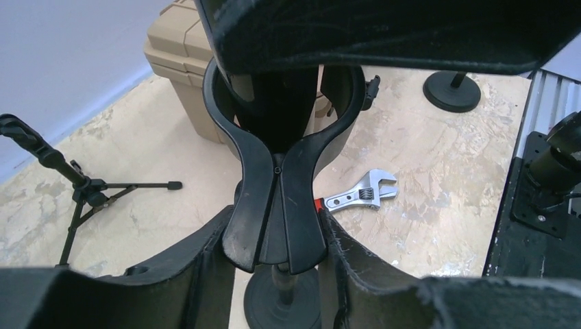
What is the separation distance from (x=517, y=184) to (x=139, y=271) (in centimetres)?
56.3

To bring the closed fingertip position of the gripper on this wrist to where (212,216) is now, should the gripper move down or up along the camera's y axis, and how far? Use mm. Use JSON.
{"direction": "down", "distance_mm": 51}

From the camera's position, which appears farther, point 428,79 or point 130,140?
point 428,79

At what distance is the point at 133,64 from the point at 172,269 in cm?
67.5

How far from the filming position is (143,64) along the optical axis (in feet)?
2.101

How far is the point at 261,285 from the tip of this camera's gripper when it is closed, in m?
0.266

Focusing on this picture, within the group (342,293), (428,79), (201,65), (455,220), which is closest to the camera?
(342,293)

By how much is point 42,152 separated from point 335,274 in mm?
381

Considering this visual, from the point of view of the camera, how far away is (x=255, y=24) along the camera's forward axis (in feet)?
0.200

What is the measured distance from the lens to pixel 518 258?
1.329 feet

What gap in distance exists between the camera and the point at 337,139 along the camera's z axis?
0.117 m

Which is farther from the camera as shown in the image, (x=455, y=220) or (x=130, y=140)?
(x=130, y=140)

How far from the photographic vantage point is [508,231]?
429 millimetres

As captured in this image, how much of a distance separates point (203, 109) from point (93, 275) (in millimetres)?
277

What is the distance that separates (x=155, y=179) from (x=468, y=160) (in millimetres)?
532

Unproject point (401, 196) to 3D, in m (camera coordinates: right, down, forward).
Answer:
(0.168, 0.047, 0.467)

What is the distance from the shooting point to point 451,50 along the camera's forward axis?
6.9 cm

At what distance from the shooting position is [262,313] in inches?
14.11

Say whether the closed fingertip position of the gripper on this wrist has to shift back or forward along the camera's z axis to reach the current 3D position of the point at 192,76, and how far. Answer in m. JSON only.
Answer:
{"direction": "forward", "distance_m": 0.220}

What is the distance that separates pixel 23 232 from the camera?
431mm

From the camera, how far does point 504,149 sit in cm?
52.2

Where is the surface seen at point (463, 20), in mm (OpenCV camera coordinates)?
(39, -34, 68)

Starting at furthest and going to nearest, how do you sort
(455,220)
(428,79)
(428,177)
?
1. (428,79)
2. (428,177)
3. (455,220)

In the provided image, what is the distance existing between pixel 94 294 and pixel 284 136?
102 millimetres

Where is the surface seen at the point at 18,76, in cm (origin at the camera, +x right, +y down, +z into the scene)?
(-43.7, -14.3, 46.1)

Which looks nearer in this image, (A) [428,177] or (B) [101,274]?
(B) [101,274]

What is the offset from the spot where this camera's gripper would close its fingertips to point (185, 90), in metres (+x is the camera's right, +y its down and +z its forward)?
(-0.148, -0.133, 0.268)
